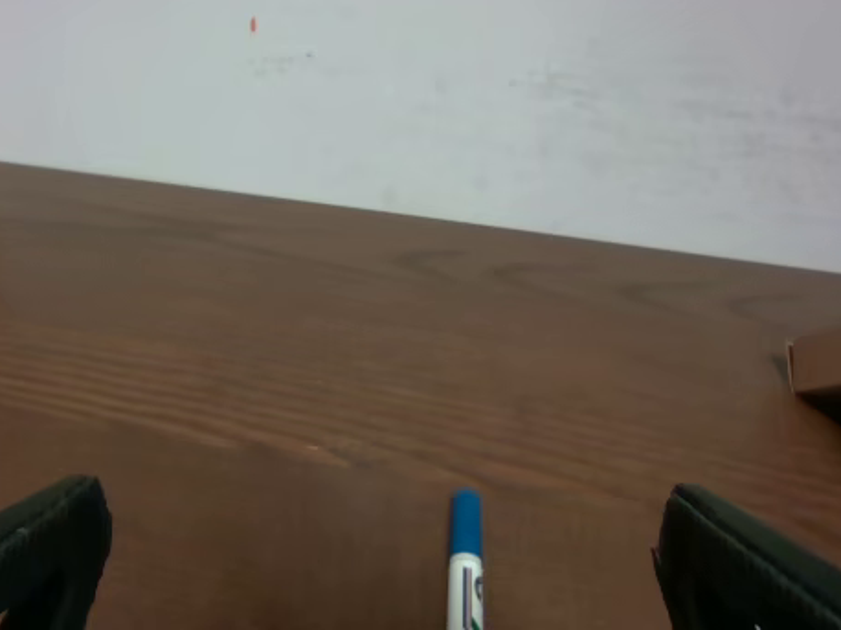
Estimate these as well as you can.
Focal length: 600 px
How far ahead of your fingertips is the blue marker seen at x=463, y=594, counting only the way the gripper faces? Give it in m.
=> about 0.098m
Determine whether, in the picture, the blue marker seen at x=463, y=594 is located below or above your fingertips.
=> below
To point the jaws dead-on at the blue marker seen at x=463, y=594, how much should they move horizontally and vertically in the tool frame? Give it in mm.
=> right: 36mm, down: 146mm
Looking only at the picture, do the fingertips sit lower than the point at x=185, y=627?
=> no
